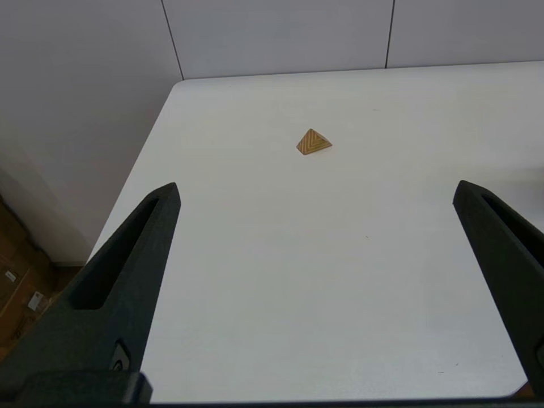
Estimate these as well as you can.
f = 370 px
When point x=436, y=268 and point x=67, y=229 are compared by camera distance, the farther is point x=67, y=229.
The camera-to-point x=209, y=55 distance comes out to 70.0 cm.
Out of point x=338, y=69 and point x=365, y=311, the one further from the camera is point x=338, y=69.
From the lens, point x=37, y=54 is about 72.3 cm away.
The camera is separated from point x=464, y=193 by 10.9 cm.
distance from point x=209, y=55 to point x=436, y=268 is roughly 56.1 cm
